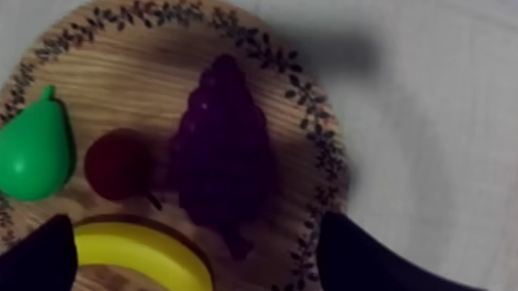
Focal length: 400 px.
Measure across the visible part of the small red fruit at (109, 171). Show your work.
Actual size ≈ 5.0 cm
Opposite edges: (85, 175), (153, 165)
Size in the image = √((153 - 85)² + (175 - 165)²) = 69 px
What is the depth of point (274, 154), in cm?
27.6
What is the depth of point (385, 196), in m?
0.269
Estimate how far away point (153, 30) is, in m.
0.294
